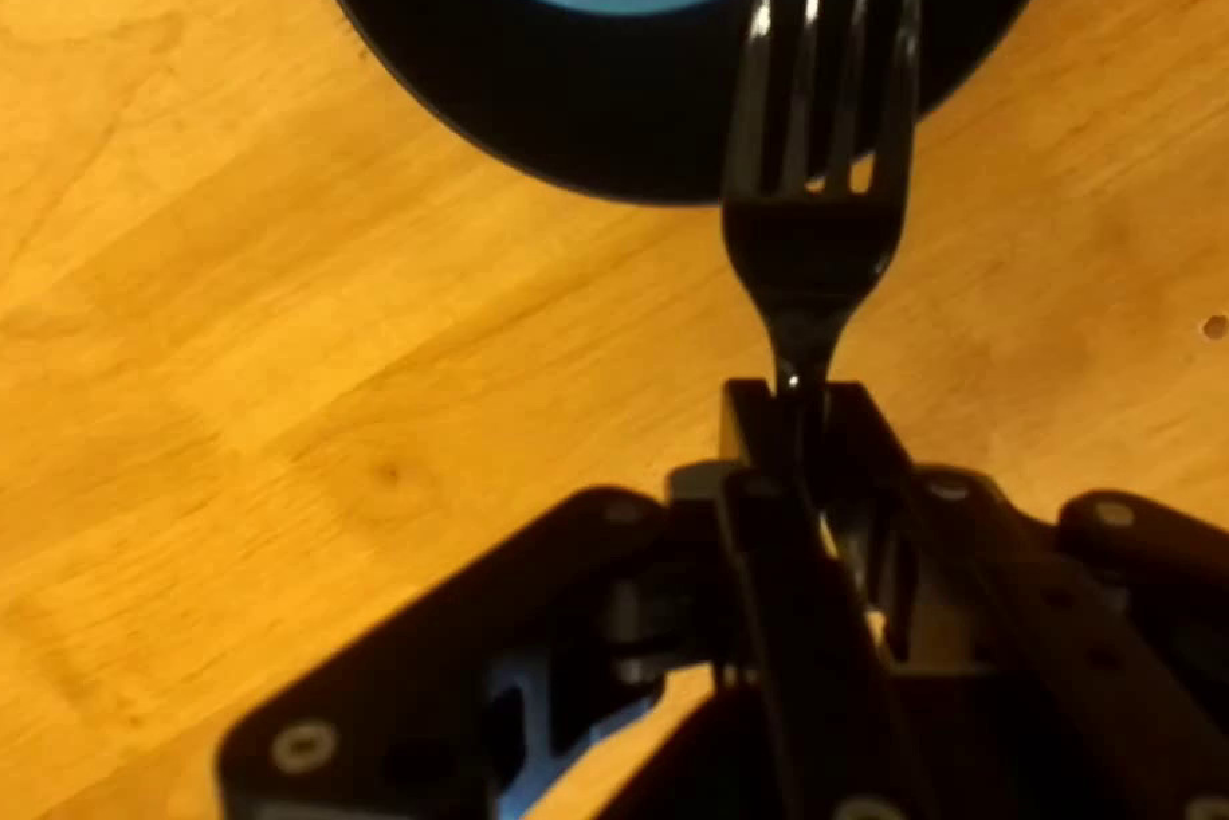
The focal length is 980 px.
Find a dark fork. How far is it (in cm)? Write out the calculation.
Location: (809, 227)
Endpoints: (724, 173), (907, 193)
Span in the image = sqrt((907 - 724)^2 + (193 - 173)^2) = 184 px
True span ≈ 2.8 cm
Distance from the camera = focal length * true span / span in the image = 980 * 2.8 / 184 = 14.9 cm
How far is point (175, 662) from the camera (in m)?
0.349
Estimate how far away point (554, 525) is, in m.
0.118
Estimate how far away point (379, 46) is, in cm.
21.0
